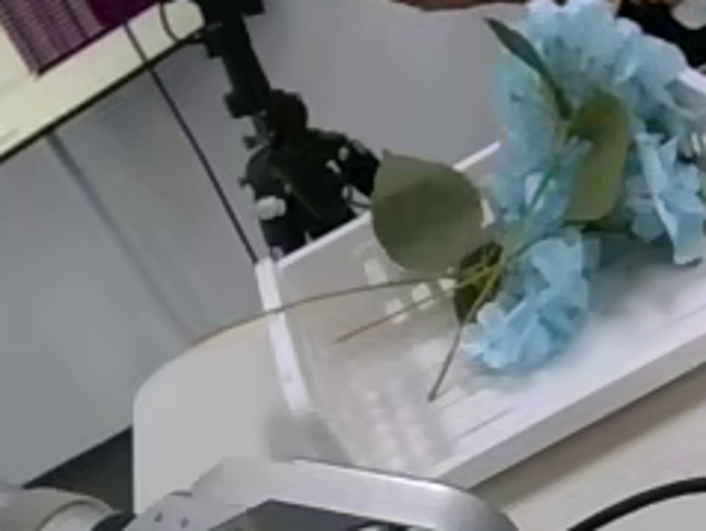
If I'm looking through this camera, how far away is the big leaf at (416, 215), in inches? 36.6 inches
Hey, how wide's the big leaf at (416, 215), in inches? 3.4 inches
